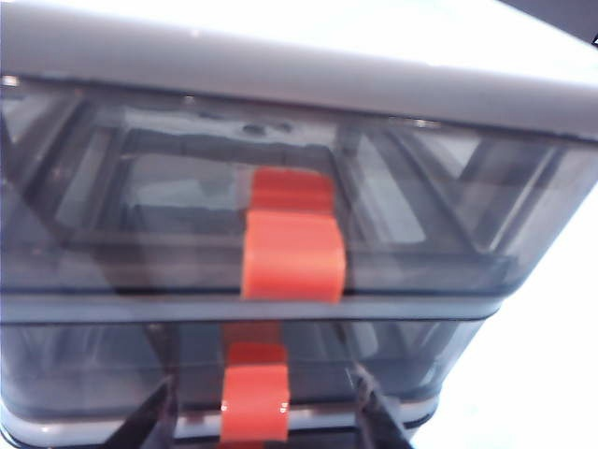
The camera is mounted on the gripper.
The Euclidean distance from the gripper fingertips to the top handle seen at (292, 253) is 3.2 centimetres.
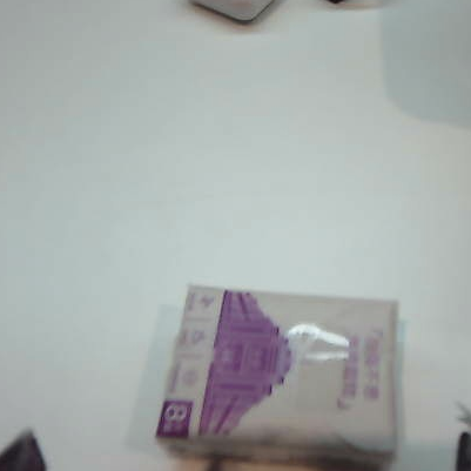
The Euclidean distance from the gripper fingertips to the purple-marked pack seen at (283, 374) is 7.6 centimetres.
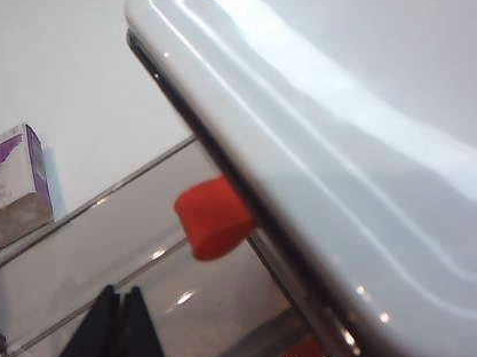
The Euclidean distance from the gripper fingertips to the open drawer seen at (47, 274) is 21.9 centimetres.
